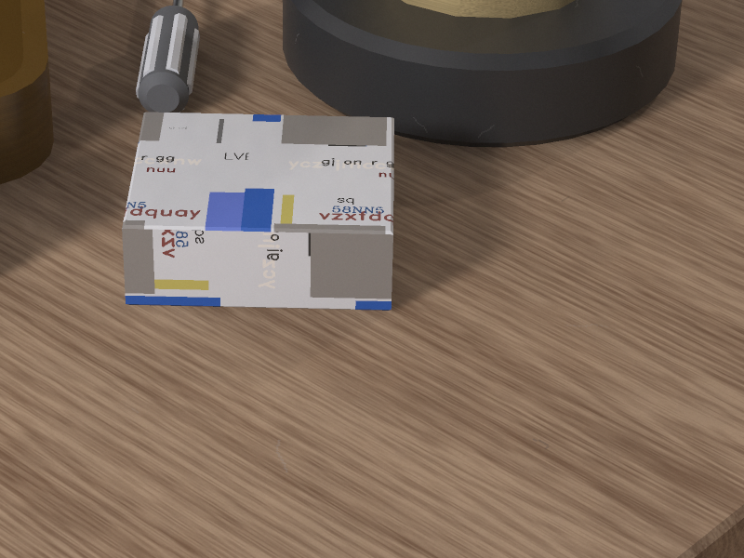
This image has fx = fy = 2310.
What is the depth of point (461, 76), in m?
0.75
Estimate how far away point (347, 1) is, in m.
0.78
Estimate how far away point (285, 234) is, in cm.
66.9
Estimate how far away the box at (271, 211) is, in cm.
67.5
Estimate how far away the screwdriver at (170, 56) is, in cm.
78.5
